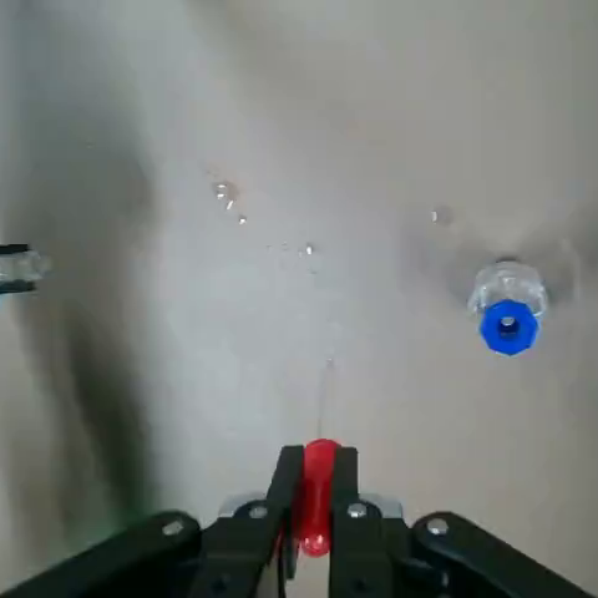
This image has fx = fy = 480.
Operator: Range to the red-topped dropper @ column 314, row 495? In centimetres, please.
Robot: About 13.6cm
